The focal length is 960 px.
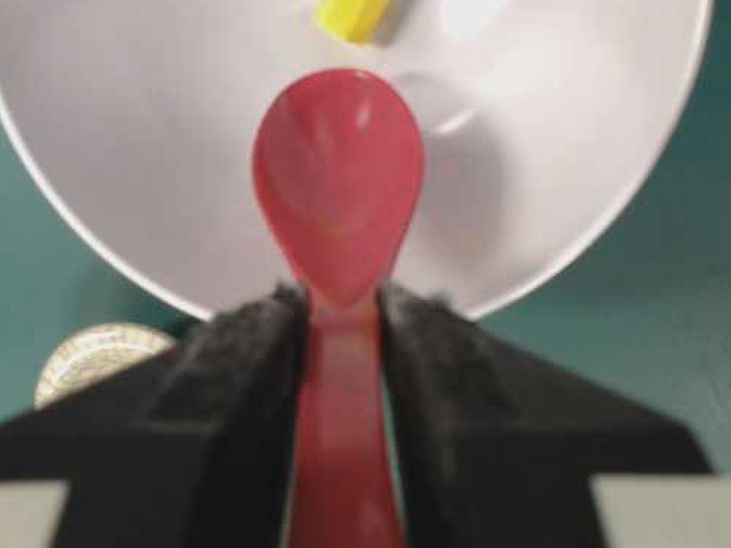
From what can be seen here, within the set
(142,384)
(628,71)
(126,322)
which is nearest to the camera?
(142,384)

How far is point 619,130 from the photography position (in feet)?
0.643

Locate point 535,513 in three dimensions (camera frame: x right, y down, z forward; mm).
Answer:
(13, 18, 74)

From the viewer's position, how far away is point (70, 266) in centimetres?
29.7

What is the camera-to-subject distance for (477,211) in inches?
8.68

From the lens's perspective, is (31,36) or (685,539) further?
(31,36)

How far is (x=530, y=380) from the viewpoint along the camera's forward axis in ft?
0.324

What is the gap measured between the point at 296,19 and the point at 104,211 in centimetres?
7.0

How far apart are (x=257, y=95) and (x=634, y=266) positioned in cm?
10.9

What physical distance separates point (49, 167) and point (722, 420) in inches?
7.35

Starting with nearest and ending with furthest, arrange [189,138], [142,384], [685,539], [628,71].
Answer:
[685,539], [142,384], [628,71], [189,138]

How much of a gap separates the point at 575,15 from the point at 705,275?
0.265 ft

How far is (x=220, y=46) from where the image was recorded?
0.796 feet

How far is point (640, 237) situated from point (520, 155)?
0.173 feet

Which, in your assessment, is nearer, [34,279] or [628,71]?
[628,71]

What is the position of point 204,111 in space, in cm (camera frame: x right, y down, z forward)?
(-4.0, -4.1, 24.1)

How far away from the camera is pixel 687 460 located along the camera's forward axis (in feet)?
0.262

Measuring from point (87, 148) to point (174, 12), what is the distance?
0.043 metres

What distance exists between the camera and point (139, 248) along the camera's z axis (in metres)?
0.219

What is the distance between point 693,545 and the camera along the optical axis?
71 millimetres

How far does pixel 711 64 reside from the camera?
239 millimetres

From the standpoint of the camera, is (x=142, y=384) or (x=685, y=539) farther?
(x=142, y=384)

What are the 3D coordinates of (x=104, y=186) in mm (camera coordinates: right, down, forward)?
(-60, -20, 221)
